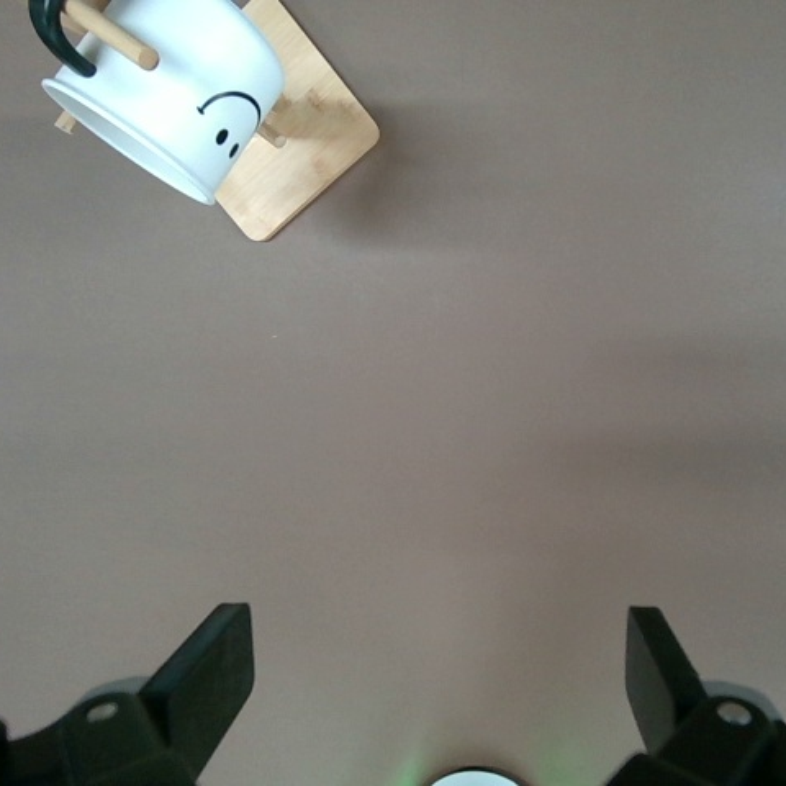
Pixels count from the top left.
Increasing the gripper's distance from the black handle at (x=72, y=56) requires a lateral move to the right.
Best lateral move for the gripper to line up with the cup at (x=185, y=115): left.
